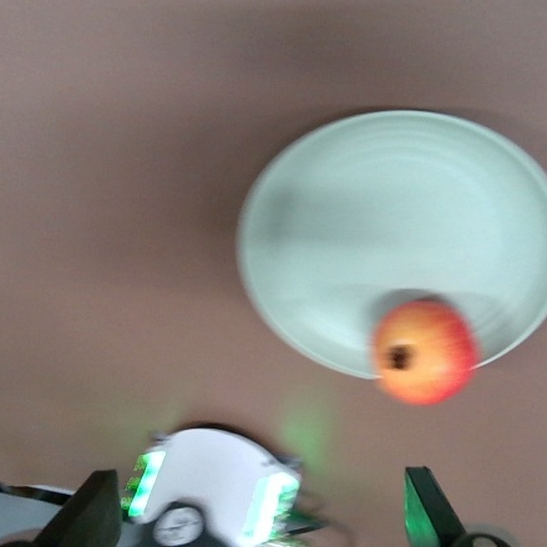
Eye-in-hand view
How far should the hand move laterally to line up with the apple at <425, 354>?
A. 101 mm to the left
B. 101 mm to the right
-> B
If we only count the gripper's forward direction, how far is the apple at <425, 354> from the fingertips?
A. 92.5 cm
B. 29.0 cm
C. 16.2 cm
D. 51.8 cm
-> C
